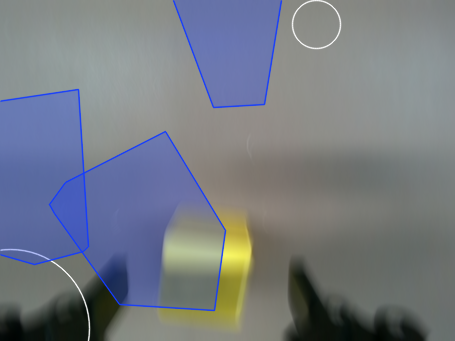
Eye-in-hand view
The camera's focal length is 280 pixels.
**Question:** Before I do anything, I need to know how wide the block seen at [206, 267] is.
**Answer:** Best guess: 2.0 inches.

